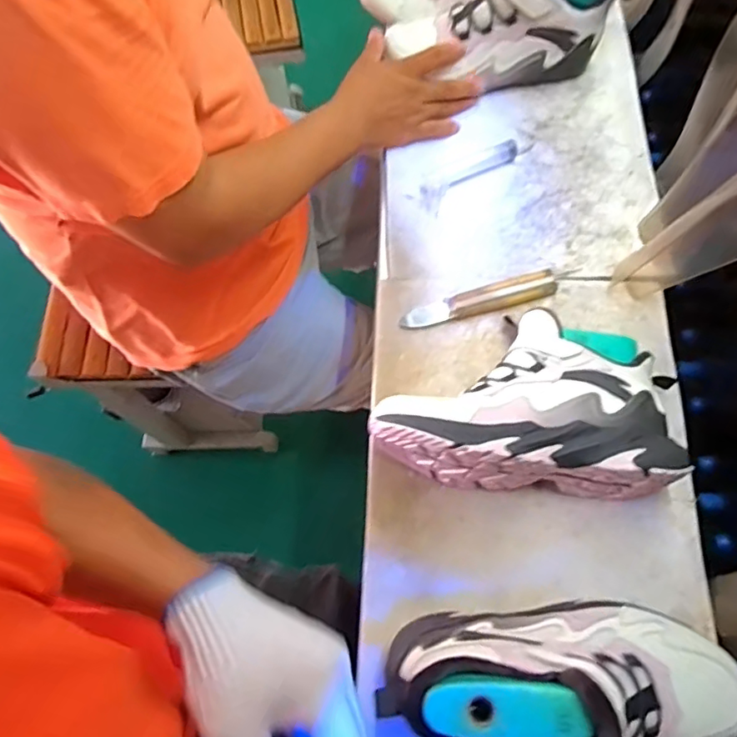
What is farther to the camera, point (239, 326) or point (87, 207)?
point (239, 326)

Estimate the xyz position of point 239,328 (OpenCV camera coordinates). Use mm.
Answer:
(-167, -51, 719)

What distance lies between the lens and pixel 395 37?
0.659 m

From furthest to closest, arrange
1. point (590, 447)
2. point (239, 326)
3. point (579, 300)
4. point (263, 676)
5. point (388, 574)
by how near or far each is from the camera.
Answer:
point (239, 326) → point (579, 300) → point (388, 574) → point (590, 447) → point (263, 676)

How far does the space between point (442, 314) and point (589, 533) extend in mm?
246

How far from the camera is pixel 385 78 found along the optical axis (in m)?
0.598

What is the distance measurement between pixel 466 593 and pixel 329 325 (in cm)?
42.1

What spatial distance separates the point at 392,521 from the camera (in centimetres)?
50.3

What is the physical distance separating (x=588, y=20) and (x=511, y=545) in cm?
57.4

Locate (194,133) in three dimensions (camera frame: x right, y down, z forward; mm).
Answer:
(-144, -194, 457)

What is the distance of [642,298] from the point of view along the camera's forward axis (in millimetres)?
571

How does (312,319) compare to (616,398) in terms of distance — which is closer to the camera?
(616,398)

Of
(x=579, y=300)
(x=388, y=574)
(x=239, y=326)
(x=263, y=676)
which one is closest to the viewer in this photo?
(x=263, y=676)

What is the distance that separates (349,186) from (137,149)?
1.639ft

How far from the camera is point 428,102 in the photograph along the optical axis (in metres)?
0.631

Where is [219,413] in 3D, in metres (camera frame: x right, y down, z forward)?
(-0.309, 0.093, 1.151)

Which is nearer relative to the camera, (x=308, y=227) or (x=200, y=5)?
(x=200, y=5)

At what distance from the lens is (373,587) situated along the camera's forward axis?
1.591 ft

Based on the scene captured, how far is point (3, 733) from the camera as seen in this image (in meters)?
0.196

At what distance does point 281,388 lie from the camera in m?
0.793

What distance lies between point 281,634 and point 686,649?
30.2 cm

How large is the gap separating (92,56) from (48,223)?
0.259 metres

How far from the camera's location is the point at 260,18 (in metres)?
1.084
